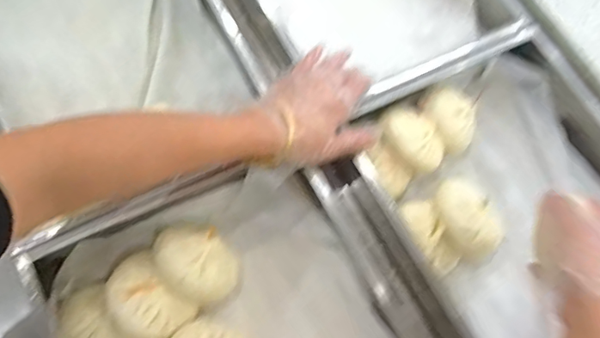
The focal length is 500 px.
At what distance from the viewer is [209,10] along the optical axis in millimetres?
675

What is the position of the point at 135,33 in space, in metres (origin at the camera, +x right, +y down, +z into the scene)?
(-0.206, -0.170, 0.629)

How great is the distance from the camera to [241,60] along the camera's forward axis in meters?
0.648

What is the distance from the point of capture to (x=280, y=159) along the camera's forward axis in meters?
0.489

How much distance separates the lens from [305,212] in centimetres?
56.9

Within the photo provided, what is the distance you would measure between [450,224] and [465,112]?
14.2cm

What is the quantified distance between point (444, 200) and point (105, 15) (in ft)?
1.542

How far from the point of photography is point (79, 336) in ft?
1.539

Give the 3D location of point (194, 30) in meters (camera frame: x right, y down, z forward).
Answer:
(-0.135, -0.178, 0.648)

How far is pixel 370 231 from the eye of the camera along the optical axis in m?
0.557

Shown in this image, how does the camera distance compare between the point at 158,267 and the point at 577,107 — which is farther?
the point at 577,107

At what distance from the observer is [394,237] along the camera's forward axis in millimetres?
554

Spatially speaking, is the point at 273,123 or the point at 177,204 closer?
the point at 273,123

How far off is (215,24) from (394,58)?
242mm

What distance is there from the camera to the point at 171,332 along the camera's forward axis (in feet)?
1.577

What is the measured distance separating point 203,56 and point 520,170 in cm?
43.6

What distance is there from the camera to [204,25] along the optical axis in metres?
0.658

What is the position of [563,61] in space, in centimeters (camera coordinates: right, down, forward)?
(32.9, -13.4, 63.2)

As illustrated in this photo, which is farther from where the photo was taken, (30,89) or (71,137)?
(30,89)

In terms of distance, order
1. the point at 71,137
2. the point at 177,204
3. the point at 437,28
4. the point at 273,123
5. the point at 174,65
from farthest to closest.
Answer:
the point at 437,28 → the point at 174,65 → the point at 177,204 → the point at 273,123 → the point at 71,137

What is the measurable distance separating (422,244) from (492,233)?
2.99 inches

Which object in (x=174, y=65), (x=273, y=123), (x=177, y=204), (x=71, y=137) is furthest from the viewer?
(x=174, y=65)

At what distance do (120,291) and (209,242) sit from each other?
0.314 feet
